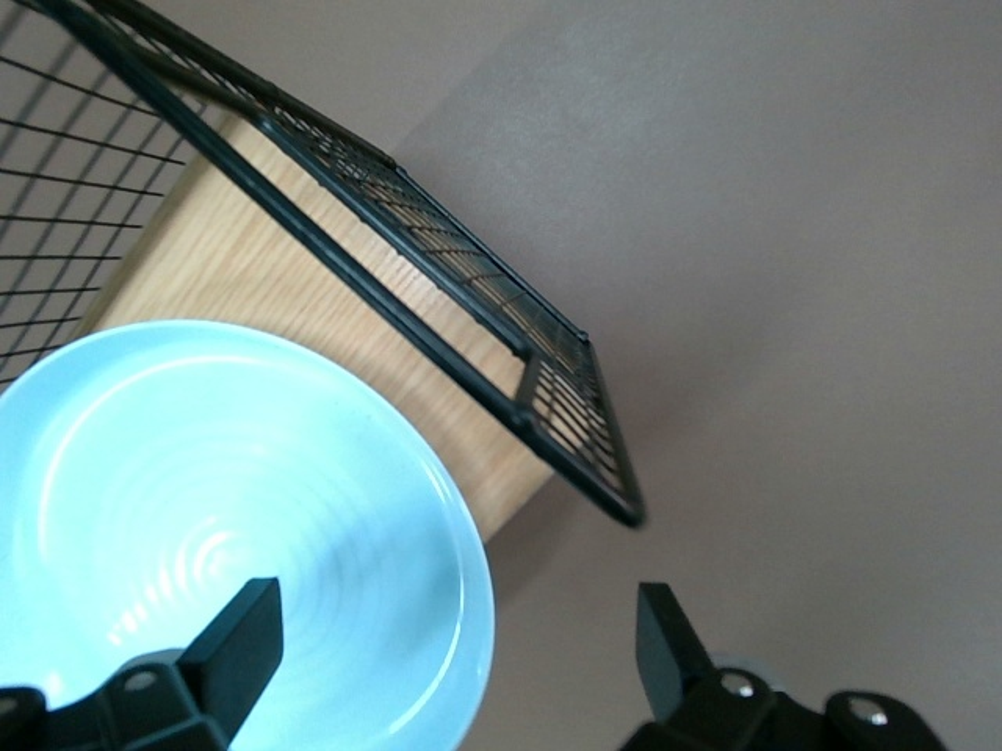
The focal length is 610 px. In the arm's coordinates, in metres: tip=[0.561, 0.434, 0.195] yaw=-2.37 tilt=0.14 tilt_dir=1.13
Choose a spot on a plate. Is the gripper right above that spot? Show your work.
Plate: at (185, 460)
Where the gripper would land: (475, 567)
Gap right in the picture ≈ -0.093 m
Gap up in the picture ≈ 0.029 m
Picture right, in the arm's axes = (cos(yaw), sin(yaw)) = (cos(-2.37), sin(-2.37)) = (-0.717, -0.697)
Picture up, in the arm's axes = (-sin(yaw), cos(yaw)) = (0.697, -0.717)
Move = gap right · picture right + gap up · picture up = -0.093 · (-0.717, -0.697) + 0.029 · (0.697, -0.717) = (0.087, 0.044) m
New position = tip + move = (0.561, 0.434) + (0.087, 0.044) = (0.648, 0.478) m
Distance to move = √(0.087² + 0.044²) = 0.097 m
Lined up (within 0.02 m)? 0.097 ≥ 0.02, so no
